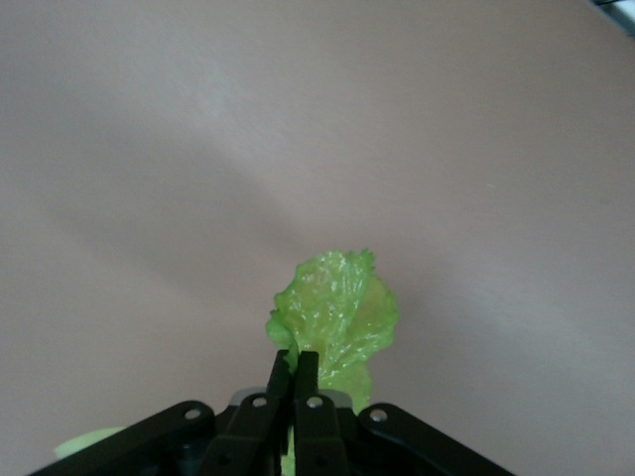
Estimate depth: the crinkled green leaf at (338, 317).
a) 17.5 cm b) 36.9 cm
Answer: a
Point (449, 106) is how far from the camera?
a) 22.5 cm b) 33.8 cm
Answer: b
Measure how far point (232, 161) and the crinkled green leaf at (338, 317) are from each other.
a) 45.2 cm b) 195.8 cm c) 21.7 cm d) 94.1 cm
Answer: c
Along the viewing direction, how far away is point (63, 16)?
a) 32.7 cm b) 12.6 cm c) 52.8 cm d) 20.3 cm
Answer: a
distance camera point (561, 182)
a) 5.6 cm b) 18.9 cm c) 10.3 cm d) 34.7 cm
Answer: d
